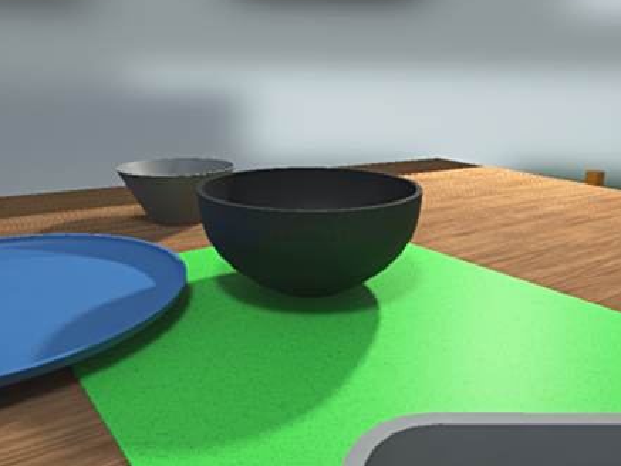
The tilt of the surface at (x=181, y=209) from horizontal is 63°.
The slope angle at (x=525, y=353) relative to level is 0°.
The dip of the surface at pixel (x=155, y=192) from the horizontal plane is 63°.
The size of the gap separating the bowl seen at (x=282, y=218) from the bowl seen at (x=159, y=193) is 10.1 centimeters.
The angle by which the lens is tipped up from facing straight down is 74°.
